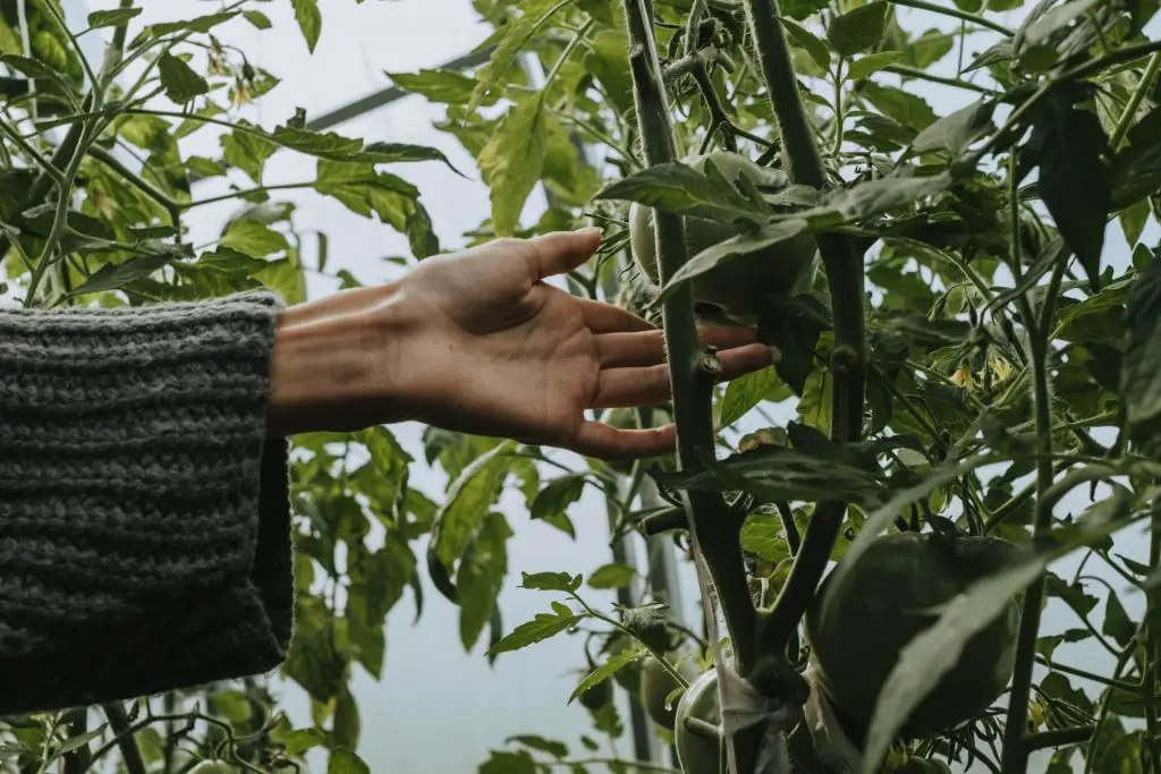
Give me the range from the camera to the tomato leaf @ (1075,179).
65.0 centimetres
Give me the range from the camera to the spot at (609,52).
102.2 centimetres
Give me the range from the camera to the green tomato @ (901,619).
74.3 centimetres
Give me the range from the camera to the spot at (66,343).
82.6 centimetres
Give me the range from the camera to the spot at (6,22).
105.9 centimetres
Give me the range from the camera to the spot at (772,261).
77.1 centimetres
